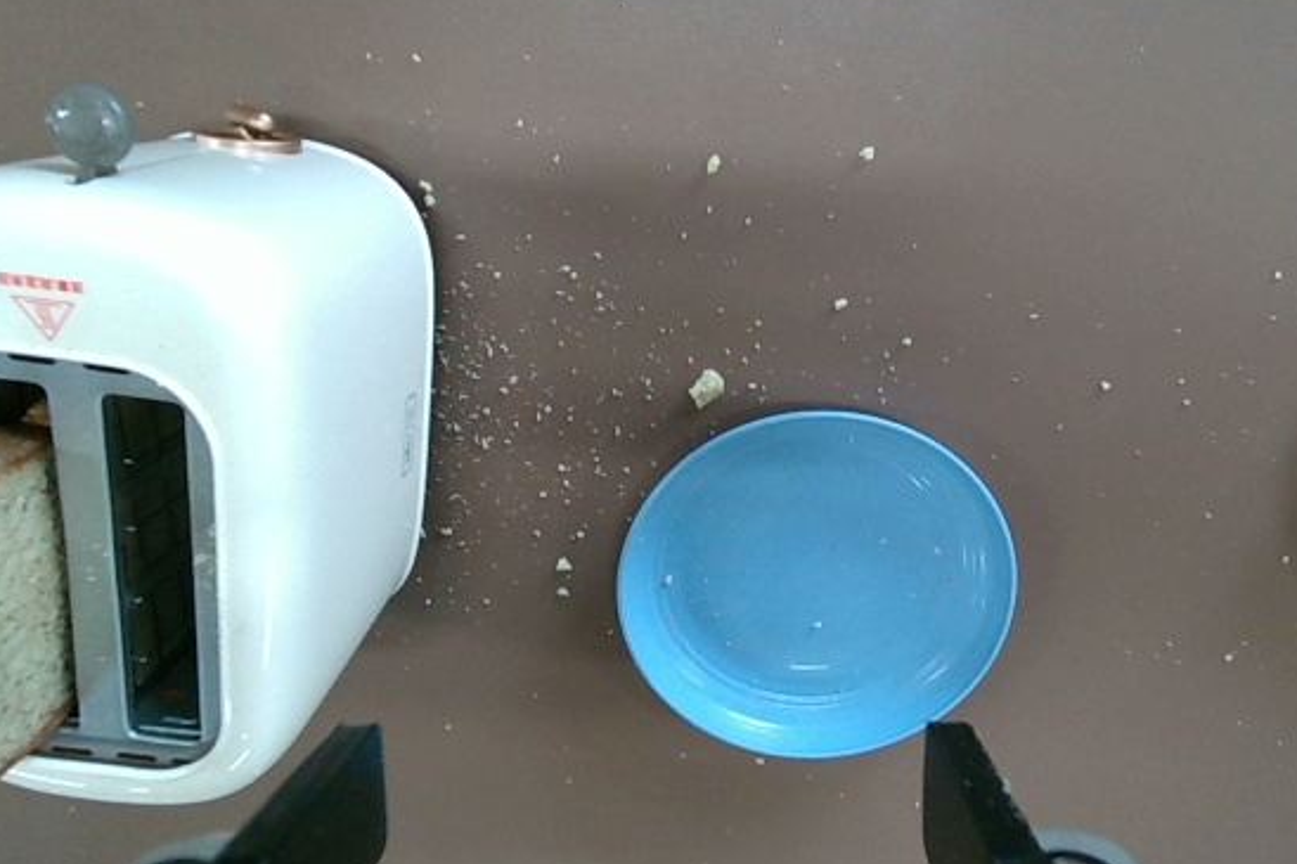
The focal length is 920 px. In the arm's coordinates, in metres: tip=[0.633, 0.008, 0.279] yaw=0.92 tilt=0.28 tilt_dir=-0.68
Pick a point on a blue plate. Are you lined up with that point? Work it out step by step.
Blue plate: pixel (820, 564)
Going straight down, the gripper lands at: (696, 310)
Offset right in the image: about 0.061 m
Offset up in the image: about -0.132 m
Image right, in the arm's axes = (cos(yaw), sin(yaw)) = (cos(0.92), sin(0.92)) = (0.606, 0.796)
Image up, in the arm's axes = (-sin(yaw), cos(yaw)) = (-0.796, 0.606)
Move = offset right * image right + offset up * image up = 0.061 * (0.606, 0.796) + (-0.132) * (-0.796, 0.606) = (0.142, -0.031) m
New position = tip + move = (0.633, 0.008) + (0.142, -0.031) = (0.775, -0.023) m
Distance to move = sqrt(0.142^2 + (-0.031)^2) = 0.145 m
Lined up (within 0.02 m)? 0.145 >= 0.02, so no
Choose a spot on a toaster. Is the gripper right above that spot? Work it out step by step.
Toaster: pixel (211, 304)
Going straight down, the gripper lands at: (696, 310)
Offset right in the image: about -0.137 m
Offset up in the image: about 0.049 m
Image right, in the arm's axes = (cos(yaw), sin(yaw)) = (cos(0.92), sin(0.92)) = (0.606, 0.796)
Image up, in the arm's axes = (-sin(yaw), cos(yaw)) = (-0.796, 0.606)
Move = offset right * image right + offset up * image up = -0.137 * (0.606, 0.796) + 0.049 * (-0.796, 0.606) = (-0.122, -0.079) m
New position = tip + move = (0.633, 0.008) + (-0.122, -0.079) = (0.511, -0.071) m
Distance to move = sqrt((-0.122)^2 + (-0.079)^2) = 0.145 m
Lined up (within 0.02 m)? 0.145 >= 0.02, so no
